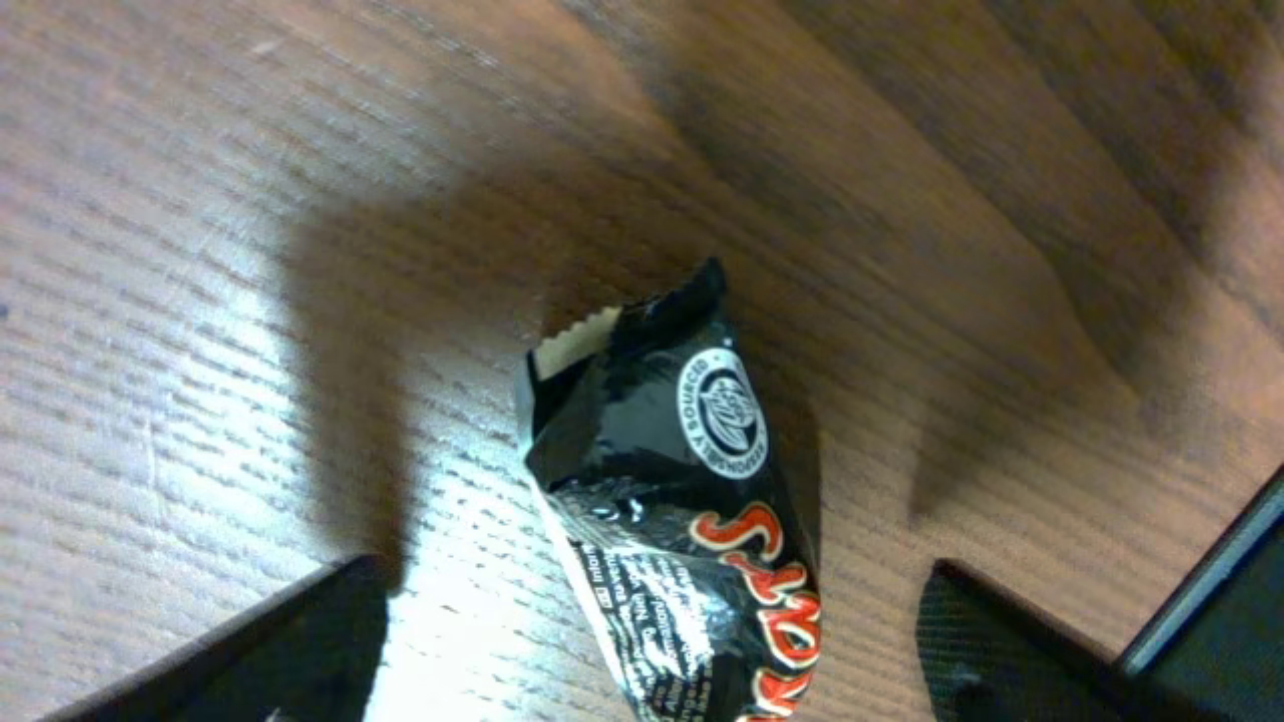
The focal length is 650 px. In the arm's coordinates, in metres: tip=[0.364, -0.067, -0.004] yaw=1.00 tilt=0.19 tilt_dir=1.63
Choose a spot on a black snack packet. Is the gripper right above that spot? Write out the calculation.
Black snack packet: at (663, 498)
Spot straight below the gripper: (639, 592)
Error right in the image: about 0.000 m
Error up in the image: about 0.025 m
Image right, in the arm's axes = (cos(yaw), sin(yaw)) = (cos(1.00), sin(1.00)) = (0.540, 0.841)
Image up, in the arm's axes = (-sin(yaw), cos(yaw)) = (-0.841, 0.540)
Move = error right * image right + error up * image up = 0.000 * (0.540, 0.841) + 0.025 * (-0.841, 0.540) = (-0.021, 0.014) m
Target = tip + move = (0.364, -0.067) + (-0.021, 0.014) = (0.343, -0.053) m
Length of the move = sqrt((-0.021)^2 + 0.014^2) = 0.025 m
Lined up (within 0.02 m)? 0.025 >= 0.02, so no
